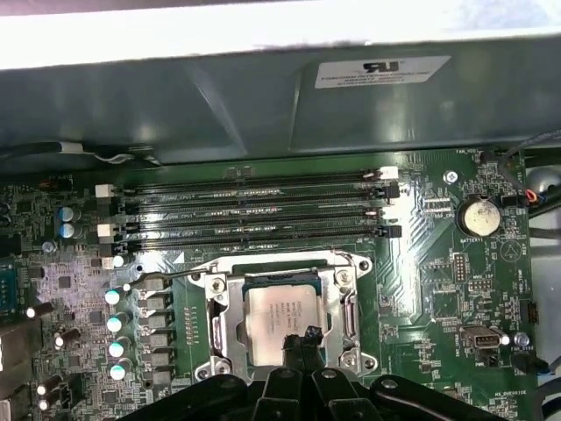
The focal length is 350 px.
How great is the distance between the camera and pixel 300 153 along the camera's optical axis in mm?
192

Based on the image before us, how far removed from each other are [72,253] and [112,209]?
0.042 m

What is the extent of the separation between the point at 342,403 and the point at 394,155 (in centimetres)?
14.2

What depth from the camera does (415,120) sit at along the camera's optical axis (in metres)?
0.137

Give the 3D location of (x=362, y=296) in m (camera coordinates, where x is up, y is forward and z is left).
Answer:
(-0.046, 0.197, -0.047)

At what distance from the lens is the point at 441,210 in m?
0.197

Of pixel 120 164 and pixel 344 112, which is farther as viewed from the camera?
pixel 120 164

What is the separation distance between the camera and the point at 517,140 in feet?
0.623

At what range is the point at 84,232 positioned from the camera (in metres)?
0.197

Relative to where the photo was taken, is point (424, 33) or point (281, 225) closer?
point (424, 33)

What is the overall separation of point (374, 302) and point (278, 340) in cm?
5.9

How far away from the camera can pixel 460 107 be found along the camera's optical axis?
0.123 metres

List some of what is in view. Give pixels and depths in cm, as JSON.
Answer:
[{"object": "motherboard socket", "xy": [218, 330], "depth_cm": 18.2}, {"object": "cpu", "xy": [276, 311], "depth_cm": 18.8}]

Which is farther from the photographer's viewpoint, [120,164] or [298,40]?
[120,164]

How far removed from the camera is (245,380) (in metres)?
0.182

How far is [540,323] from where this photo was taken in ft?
0.693

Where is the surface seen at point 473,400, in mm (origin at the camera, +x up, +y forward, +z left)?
(-107, 198, -112)

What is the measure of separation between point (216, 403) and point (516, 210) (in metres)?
0.192
